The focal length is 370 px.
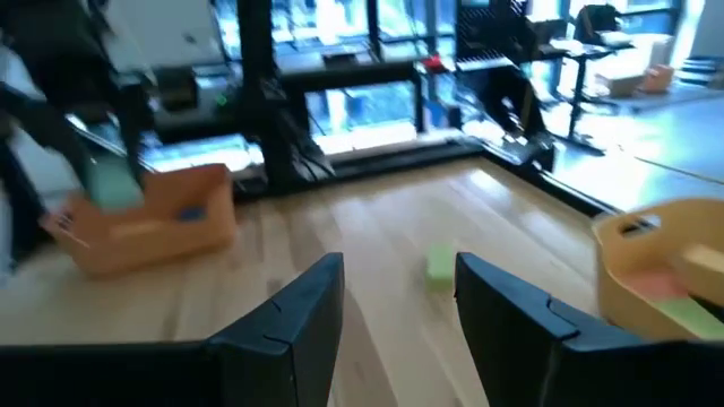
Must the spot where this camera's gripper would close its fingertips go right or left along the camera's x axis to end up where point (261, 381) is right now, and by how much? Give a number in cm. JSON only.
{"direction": "left", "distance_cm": 2.4}

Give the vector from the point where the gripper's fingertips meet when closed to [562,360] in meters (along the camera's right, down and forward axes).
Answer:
(0.019, 0.005, -0.053)

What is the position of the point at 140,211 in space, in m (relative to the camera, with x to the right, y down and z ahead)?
(-0.328, 0.011, 0.525)

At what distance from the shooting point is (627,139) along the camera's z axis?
3013mm

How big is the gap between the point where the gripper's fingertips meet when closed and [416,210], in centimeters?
41.8

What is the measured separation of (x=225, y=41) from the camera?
2.771 meters

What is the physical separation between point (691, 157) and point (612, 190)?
2.932ft

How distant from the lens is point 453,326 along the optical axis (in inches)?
12.85

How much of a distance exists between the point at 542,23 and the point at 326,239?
2.444 metres

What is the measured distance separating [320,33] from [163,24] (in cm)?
128.9

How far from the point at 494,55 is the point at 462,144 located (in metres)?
1.823

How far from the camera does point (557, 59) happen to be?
2.603 m

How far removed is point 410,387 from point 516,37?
2433mm

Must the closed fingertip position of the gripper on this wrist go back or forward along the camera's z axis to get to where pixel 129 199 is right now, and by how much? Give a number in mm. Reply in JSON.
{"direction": "forward", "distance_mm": 198}

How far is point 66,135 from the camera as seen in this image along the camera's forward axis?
0.288 m

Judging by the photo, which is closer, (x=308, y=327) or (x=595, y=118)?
(x=308, y=327)

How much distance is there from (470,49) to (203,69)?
197.3cm

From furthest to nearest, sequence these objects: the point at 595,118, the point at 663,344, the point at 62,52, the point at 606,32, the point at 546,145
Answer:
the point at 595,118 > the point at 606,32 > the point at 546,145 > the point at 62,52 > the point at 663,344

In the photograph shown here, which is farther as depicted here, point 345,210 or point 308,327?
point 345,210

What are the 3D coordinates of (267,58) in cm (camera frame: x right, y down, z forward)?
(-14.6, -21.1, 52.9)

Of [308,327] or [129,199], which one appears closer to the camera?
[308,327]

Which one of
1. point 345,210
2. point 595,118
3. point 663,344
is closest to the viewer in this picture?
point 663,344

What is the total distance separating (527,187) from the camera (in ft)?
1.839

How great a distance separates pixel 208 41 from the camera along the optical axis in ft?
8.966

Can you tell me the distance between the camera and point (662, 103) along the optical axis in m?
3.582

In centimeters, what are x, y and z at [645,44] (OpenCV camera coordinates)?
(269.8, -156.1, 355.3)

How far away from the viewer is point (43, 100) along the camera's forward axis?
283 mm
